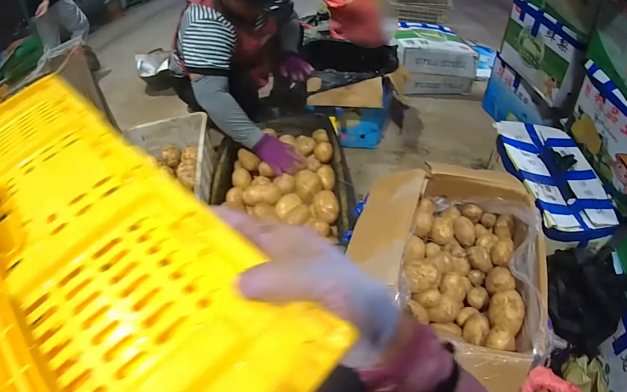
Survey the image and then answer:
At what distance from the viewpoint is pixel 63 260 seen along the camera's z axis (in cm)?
20.3

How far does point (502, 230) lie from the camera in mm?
802

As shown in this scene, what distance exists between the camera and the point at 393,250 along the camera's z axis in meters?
0.67

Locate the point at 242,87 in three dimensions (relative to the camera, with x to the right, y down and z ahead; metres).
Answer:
(-0.243, -0.390, 1.128)

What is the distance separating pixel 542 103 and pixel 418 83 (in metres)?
0.66

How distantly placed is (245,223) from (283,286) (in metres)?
0.07

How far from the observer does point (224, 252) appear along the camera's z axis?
0.23m

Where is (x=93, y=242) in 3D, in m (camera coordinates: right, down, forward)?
(-0.171, 0.032, 0.220)

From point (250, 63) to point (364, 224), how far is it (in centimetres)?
74.4

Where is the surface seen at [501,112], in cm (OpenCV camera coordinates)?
(98.5, -45.8, 152.4)

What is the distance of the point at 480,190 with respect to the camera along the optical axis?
2.619 feet

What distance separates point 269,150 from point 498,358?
2.863ft

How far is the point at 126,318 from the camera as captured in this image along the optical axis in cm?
18.4

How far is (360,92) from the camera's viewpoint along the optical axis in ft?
3.95

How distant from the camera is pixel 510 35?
4.116 feet

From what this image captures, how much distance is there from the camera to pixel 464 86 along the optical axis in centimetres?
168.5

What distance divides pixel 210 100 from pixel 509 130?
971mm
